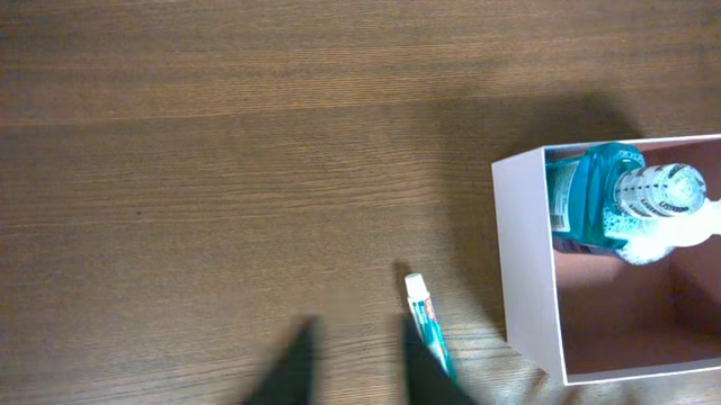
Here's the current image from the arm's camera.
- Gripper needs to go left or right to reach the teal Listerine mouthwash bottle?
= right
- Compared with the jaws, is the toothpaste tube on the left or the right?
= right
- Estimate the camera's range to the toothpaste tube. Use cm. Digits only.
= 35
- Approach-axis distance from fingertips to the teal Listerine mouthwash bottle, please. Use cm. Digits only.
= 16
